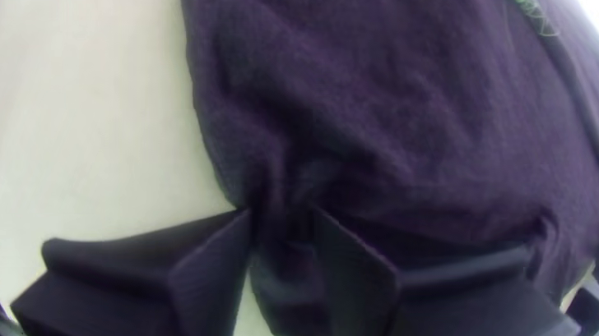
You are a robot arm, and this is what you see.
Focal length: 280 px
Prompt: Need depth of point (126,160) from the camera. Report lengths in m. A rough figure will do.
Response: Roughly 0.12 m.

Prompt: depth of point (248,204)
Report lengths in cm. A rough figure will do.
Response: Roughly 11 cm.

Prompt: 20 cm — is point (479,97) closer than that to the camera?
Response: Yep.

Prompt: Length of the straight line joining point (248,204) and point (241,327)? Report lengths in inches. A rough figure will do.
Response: Roughly 2 in.

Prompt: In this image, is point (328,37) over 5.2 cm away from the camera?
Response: Yep.

